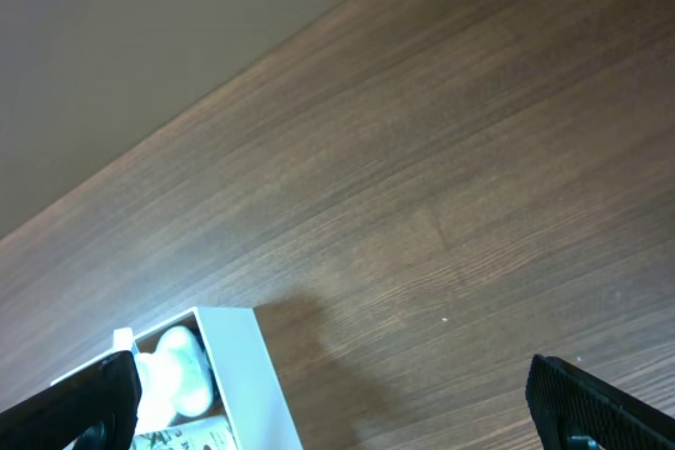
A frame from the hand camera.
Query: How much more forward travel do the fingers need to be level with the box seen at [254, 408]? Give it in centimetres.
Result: Approx. 19.5 cm.
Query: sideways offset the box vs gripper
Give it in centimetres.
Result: Left 8.4 cm.
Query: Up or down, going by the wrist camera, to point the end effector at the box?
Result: Down.
